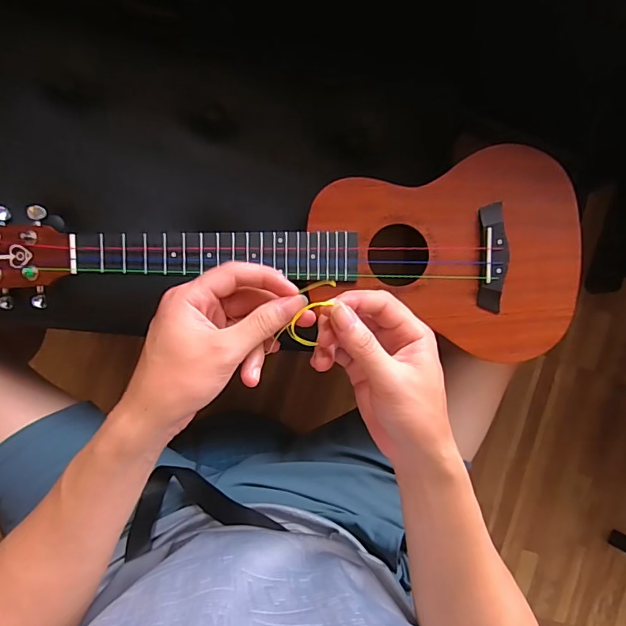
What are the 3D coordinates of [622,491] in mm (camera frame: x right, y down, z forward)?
(839, 485, 1223)

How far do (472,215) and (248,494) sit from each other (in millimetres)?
380

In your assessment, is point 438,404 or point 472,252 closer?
point 438,404

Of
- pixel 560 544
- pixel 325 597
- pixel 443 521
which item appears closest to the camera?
pixel 325 597

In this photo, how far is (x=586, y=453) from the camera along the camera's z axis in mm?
1199

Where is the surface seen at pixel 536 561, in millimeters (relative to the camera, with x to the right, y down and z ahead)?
(566, 632, 1125)

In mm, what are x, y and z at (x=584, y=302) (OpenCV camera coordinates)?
(717, -24, 1228)

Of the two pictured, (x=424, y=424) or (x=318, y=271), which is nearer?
(x=424, y=424)

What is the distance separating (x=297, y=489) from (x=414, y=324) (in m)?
0.291

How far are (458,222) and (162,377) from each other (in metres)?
0.325

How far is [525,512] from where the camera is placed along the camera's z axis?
112.1cm

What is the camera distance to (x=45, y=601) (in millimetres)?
286

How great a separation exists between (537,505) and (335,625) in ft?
3.526

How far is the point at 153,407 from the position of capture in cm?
27.7

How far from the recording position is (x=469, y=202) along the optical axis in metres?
0.458

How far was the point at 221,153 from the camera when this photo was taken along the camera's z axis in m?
0.516

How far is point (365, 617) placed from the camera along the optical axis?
0.275 meters

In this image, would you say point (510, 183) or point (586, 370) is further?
point (586, 370)

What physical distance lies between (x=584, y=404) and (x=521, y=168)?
0.976 m

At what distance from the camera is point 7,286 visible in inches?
17.45

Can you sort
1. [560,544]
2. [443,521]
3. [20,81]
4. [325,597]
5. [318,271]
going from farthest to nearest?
1. [560,544]
2. [20,81]
3. [318,271]
4. [443,521]
5. [325,597]

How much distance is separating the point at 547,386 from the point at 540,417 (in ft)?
0.267

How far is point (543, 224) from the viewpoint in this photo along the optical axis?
471 millimetres
